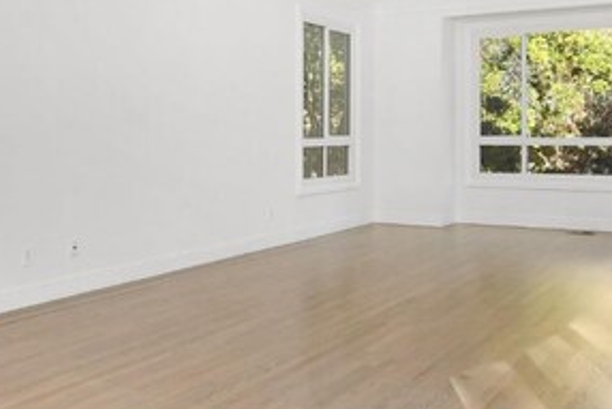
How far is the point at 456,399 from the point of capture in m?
3.37

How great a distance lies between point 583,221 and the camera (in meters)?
8.45

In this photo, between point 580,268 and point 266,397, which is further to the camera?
point 580,268

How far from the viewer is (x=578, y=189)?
847 centimetres

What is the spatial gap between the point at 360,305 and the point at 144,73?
93.6 inches

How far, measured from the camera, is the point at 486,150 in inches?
356

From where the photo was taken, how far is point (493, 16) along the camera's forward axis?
28.2 feet

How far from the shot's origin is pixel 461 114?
9.05 meters

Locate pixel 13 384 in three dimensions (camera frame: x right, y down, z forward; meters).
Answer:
(-1.33, 0.80, 3.60)

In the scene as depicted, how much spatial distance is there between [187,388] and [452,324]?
1.74m

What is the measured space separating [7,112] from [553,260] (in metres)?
4.52

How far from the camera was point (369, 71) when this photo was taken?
8.93m

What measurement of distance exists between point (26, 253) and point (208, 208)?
5.96 feet

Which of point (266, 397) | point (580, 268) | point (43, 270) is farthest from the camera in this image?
point (580, 268)

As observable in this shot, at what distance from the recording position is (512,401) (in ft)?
10.9

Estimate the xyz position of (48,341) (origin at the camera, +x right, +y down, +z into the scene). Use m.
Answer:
(-1.39, 0.73, 4.26)

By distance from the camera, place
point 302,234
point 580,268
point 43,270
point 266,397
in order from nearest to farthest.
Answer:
1. point 266,397
2. point 43,270
3. point 580,268
4. point 302,234

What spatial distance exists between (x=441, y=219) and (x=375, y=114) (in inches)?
57.2

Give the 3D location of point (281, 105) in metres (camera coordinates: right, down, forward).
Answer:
(-0.24, -0.97, 7.42)

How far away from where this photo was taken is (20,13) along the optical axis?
4789mm

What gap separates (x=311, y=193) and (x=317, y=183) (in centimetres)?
22

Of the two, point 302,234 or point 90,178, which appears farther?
point 302,234

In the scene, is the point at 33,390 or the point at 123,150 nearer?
the point at 33,390
